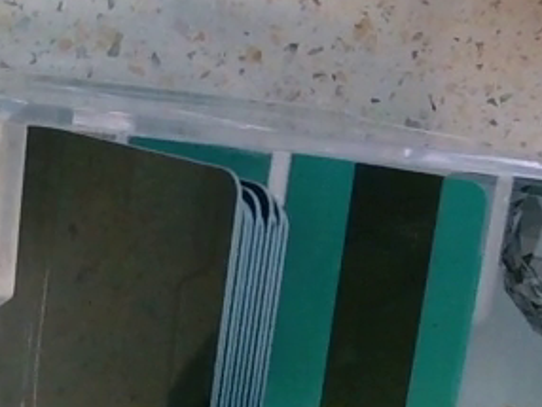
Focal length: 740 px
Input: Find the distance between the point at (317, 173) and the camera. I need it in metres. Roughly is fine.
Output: 0.09 metres
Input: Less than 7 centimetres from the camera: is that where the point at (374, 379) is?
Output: no
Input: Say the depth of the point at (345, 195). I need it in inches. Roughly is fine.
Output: 4 inches
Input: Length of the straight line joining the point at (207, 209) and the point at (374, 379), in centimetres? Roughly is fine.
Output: 4 centimetres
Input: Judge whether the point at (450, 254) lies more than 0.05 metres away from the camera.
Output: yes
